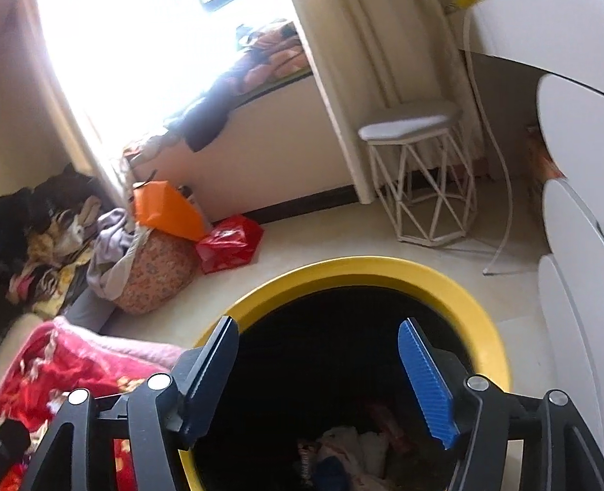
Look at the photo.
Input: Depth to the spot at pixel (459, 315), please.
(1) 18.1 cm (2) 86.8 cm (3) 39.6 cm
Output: 1
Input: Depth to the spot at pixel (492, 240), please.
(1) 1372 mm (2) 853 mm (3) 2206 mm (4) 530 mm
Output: 2
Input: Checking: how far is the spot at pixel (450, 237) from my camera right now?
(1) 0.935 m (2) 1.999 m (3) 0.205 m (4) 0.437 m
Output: 1
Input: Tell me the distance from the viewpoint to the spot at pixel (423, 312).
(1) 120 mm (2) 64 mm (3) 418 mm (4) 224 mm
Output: 4
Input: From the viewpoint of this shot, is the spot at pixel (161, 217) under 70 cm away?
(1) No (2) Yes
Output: 1
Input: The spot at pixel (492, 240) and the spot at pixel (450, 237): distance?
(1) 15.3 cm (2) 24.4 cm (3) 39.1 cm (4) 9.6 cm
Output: 1
